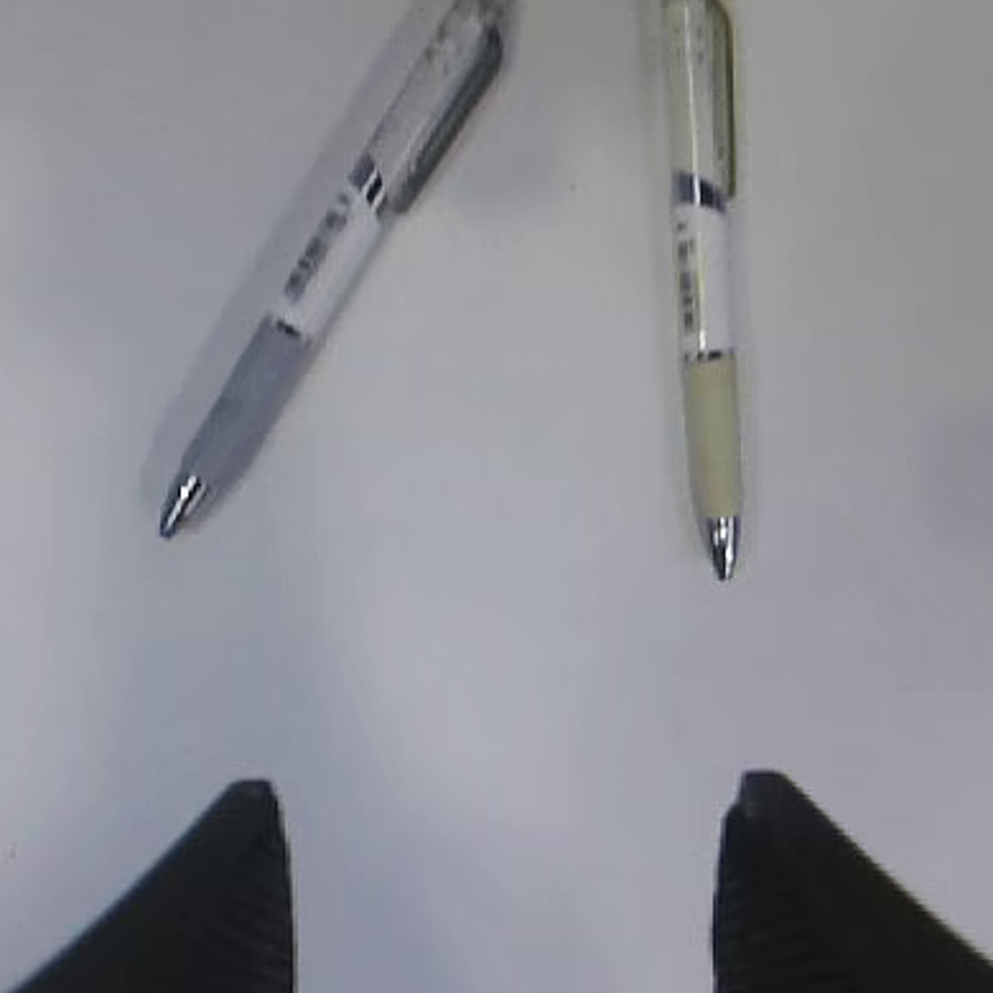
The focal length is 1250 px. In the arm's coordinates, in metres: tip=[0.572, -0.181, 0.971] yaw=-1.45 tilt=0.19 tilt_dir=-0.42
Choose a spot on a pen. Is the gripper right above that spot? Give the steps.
Pen: at (459, 64)
Going straight down, the gripper lands at: (409, 463)
Offset right in the picture ≈ 0.012 m
Offset up in the picture ≈ 0.086 m
Picture right, in the arm's axes = (cos(yaw), sin(yaw)) = (cos(-1.45), sin(-1.45)) = (0.121, -0.993)
Picture up, in the arm's axes = (-sin(yaw), cos(yaw)) = (0.993, 0.121)
Move = offset right × picture right + offset up × picture up = 0.012 × (0.121, -0.993) + 0.086 × (0.993, 0.121) = (0.087, -0.002) m
New position = tip + move = (0.572, -0.181) + (0.087, -0.002) = (0.659, -0.183) m
Distance to move = √(0.087² + (-0.002)²) = 0.087 m
Lined up (within 0.02 m)? 0.087 ≥ 0.02, so no
